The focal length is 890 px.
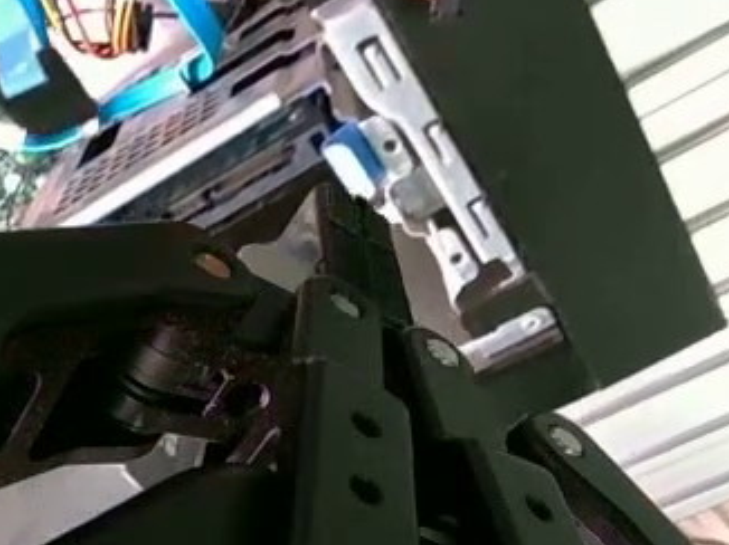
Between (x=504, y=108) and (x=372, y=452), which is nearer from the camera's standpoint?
(x=372, y=452)

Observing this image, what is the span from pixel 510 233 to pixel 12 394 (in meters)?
0.143

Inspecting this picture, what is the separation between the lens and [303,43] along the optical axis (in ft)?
0.833

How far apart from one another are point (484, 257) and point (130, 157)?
0.349ft

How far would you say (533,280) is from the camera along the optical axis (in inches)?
8.83

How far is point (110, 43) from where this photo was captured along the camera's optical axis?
11.99 inches

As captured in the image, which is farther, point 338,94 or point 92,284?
point 338,94

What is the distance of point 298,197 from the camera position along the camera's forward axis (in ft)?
0.735

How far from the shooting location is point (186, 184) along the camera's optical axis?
0.225 metres

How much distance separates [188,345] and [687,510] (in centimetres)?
46.3

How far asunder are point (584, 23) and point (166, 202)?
0.356 feet

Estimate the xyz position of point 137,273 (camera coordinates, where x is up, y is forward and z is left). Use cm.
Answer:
(0.0, 10.3, 2.7)

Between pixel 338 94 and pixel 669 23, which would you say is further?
pixel 669 23

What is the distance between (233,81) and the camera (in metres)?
0.257

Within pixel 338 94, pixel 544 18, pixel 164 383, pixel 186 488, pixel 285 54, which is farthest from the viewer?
pixel 285 54

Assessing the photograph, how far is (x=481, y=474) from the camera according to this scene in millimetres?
99

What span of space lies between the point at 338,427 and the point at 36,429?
0.118ft

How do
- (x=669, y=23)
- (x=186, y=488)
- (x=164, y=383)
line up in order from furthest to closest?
(x=669, y=23)
(x=164, y=383)
(x=186, y=488)

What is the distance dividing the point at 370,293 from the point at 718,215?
12.66 inches

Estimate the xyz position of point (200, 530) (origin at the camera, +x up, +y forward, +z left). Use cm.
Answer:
(-2.4, 7.9, 1.5)

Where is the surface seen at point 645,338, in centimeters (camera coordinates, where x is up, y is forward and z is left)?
(-1.7, 23.0, -7.0)

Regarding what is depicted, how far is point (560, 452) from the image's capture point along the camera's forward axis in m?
0.121

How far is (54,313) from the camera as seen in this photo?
0.090 metres
